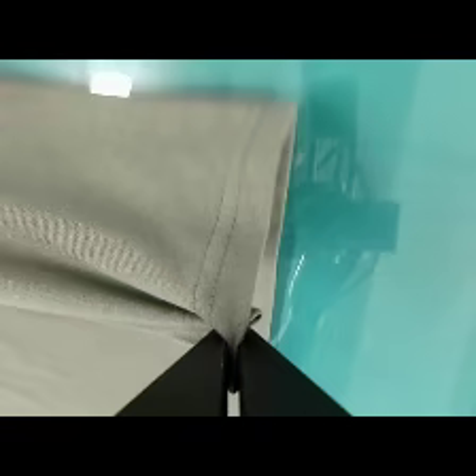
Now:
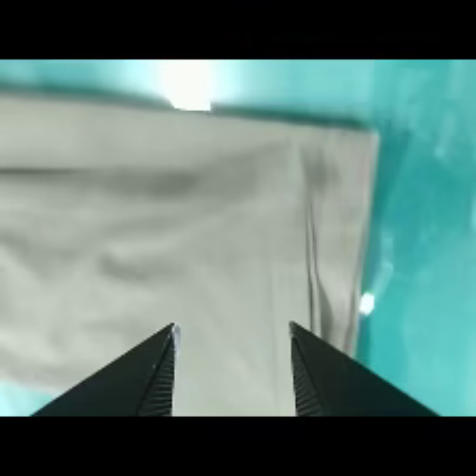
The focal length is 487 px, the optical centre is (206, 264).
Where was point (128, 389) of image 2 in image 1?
on the gripper
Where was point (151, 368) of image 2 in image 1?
on the gripper
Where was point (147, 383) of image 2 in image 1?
on the gripper
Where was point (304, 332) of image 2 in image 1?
on the gripper
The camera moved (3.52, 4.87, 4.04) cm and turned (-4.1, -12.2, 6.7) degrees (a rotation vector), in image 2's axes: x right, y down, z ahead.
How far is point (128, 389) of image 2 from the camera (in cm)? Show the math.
Same point in image 1: it moves with the camera, so can't triangulate
Estimated depth: about 11.4 cm
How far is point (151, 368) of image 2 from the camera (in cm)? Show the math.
Same point in image 1: it moves with the camera, so can't triangulate
Estimated depth: about 12.7 cm
